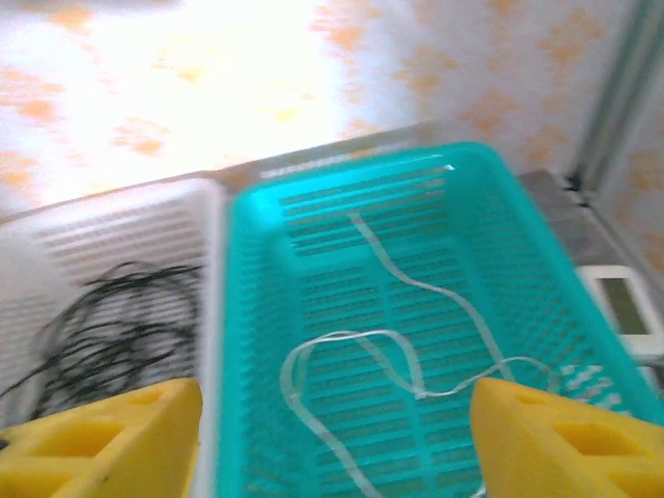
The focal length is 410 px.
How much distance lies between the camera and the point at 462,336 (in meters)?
0.376

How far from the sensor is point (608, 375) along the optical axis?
25.3cm

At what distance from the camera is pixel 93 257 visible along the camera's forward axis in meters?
0.464

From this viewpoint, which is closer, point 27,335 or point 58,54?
point 58,54

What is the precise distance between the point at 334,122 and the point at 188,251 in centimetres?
22.3

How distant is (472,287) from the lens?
407mm

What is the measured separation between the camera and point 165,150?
0.416m

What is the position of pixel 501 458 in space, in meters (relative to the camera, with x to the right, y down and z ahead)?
(0.033, 0.042, 0.080)

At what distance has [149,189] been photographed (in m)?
0.429

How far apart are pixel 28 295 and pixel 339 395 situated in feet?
1.159

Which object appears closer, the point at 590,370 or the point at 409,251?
the point at 590,370

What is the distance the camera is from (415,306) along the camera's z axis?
404mm

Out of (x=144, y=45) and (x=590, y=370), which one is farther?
(x=144, y=45)

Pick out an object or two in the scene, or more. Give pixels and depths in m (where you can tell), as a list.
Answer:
- teal basket [234, 311]: 0.315 m
- white cable [342, 335]

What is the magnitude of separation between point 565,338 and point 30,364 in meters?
0.497

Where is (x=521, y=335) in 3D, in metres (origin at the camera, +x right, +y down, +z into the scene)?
(0.160, 0.078, 0.348)

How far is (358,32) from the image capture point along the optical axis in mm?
358

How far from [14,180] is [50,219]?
0.050m
